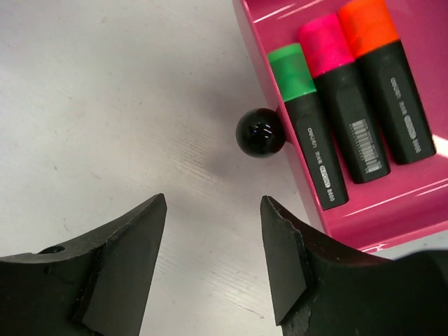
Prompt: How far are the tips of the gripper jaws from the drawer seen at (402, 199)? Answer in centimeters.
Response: 12.5

